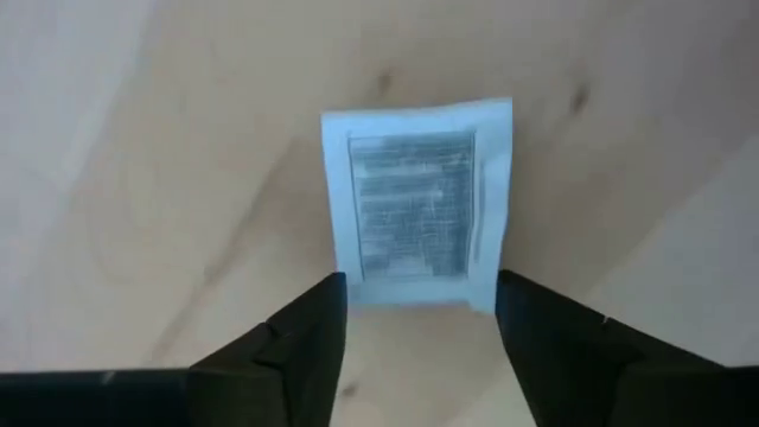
Input: narrower than 3 centimetres, the white antiseptic packet?
Output: Nope
Input: how far away is the white antiseptic packet from the camera in this shot
Reply in plain English.
Output: 9.5 centimetres or so.
